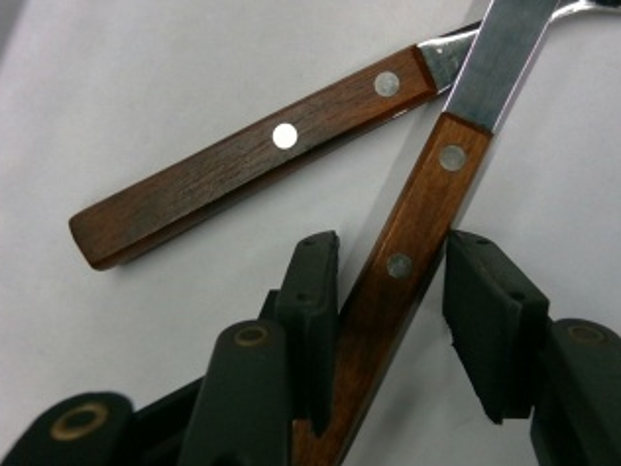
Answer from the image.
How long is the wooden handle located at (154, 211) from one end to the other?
It measures roughly 0.096 m.
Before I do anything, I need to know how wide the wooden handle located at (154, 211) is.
Somewhere near 0.014 m.
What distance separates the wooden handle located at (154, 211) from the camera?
Depth: 0.107 m.
